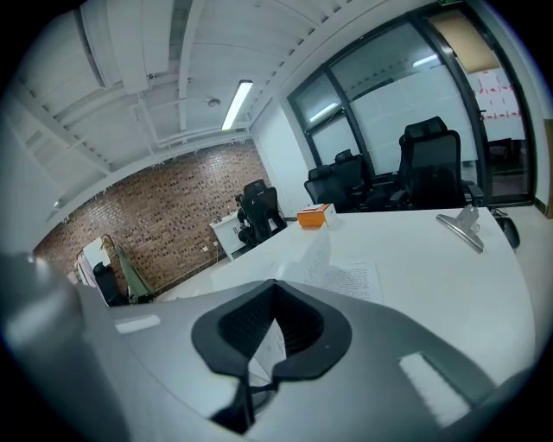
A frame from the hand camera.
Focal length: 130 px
Input: Roughly how far is the spot at (233, 243) from the spot at (394, 233) in the actual scene?
[A] 167cm [B] 251cm
Output: B
Input: Give the depth of the spot at (303, 223) relative to the camera.
[A] 27cm [B] 58cm
Output: B
Input: How far does the camera sit from the spot at (212, 192)?
[A] 141cm [B] 472cm [C] 258cm
Output: C
Input: How far is the spot at (172, 272) from where the picture was taken?
[A] 116cm [B] 209cm [C] 64cm
Output: B
Input: Please compute the straight-line distance between the spot at (295, 167) and the spot at (212, 192).
[A] 180cm [B] 310cm [C] 104cm [D] 534cm
Output: A
Input: In this picture, how far from the camera is the spot at (295, 167)?
[A] 406cm [B] 247cm
Output: B
